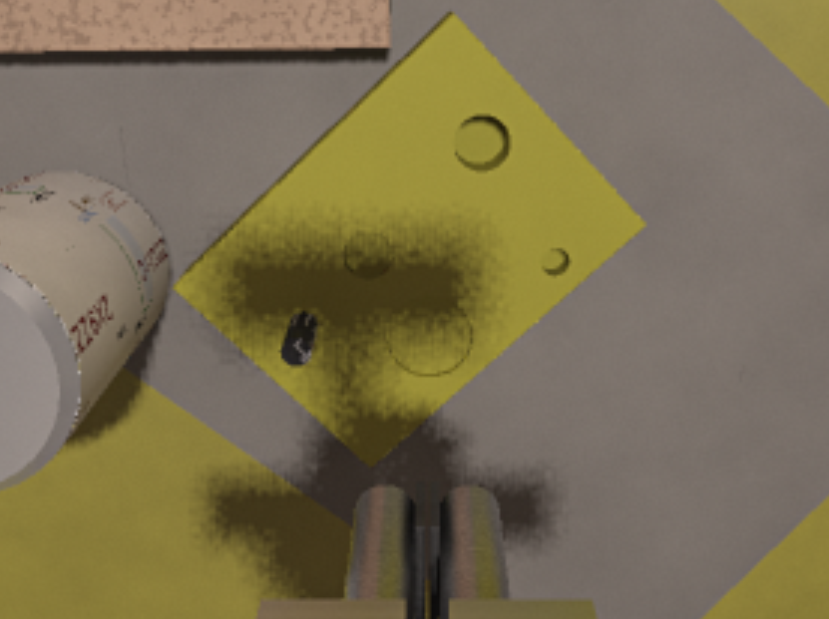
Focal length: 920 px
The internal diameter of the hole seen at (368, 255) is 2 cm.
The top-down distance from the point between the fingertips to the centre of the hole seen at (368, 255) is 2 cm.
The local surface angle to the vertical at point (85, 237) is 0 degrees.
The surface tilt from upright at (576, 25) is 90 degrees.
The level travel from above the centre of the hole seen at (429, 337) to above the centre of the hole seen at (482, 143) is 7 cm.
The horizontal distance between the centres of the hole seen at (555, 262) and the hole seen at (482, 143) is 5 cm.
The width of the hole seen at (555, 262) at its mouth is 1 cm.
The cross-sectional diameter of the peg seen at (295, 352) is 1 cm.
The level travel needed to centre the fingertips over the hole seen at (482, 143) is 6 cm.
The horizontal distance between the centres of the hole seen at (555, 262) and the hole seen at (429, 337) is 5 cm.
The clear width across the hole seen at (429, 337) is 3 cm.
